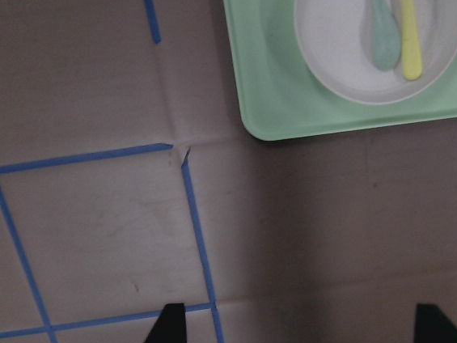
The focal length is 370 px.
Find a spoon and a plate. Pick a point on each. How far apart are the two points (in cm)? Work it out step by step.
Spoon: pixel (385, 30), depth: about 40.9 cm
Plate: pixel (332, 25), depth: about 41.0 cm
Gap across the image: about 5.9 cm
Depth gap = 41.0 - 40.9 = 0.1 cm
Straight-line distance = sqrt(gap across the image^2 + depth gap^2) = sqrt(5.9^2 + 0.1^2) = 5.9 cm
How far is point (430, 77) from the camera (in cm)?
41.4
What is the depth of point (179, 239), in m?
0.483
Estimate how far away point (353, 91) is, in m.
0.422
